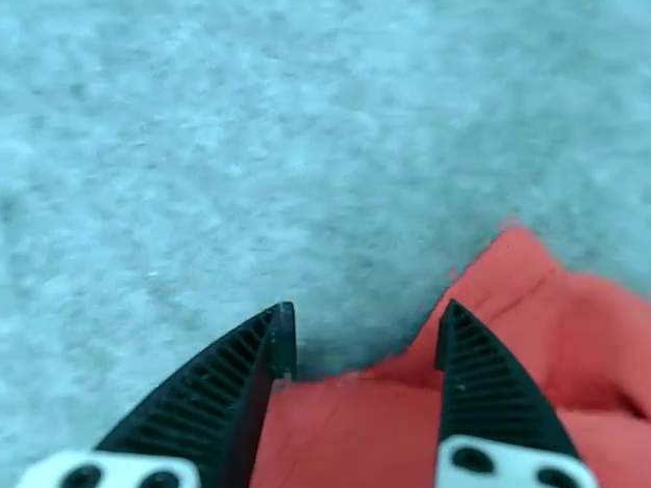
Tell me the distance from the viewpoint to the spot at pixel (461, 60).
13.8cm
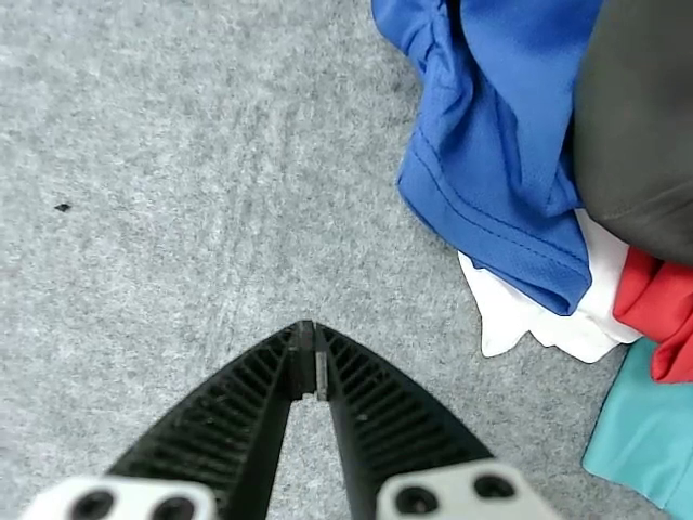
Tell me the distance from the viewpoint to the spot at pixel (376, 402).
9.9cm
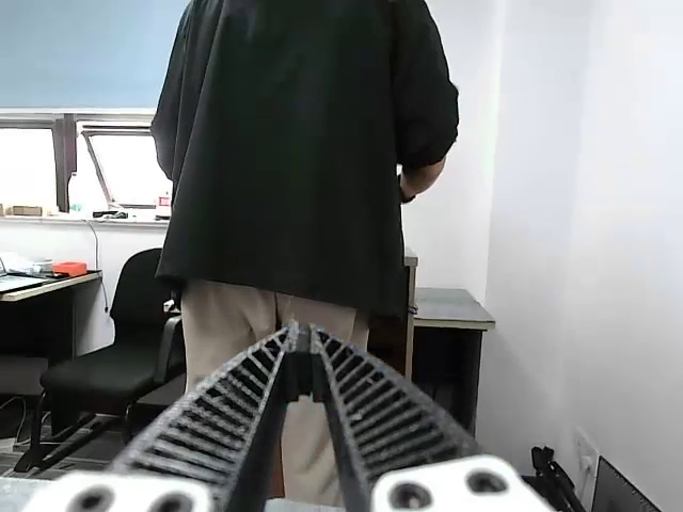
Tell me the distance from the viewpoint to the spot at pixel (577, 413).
139.0cm
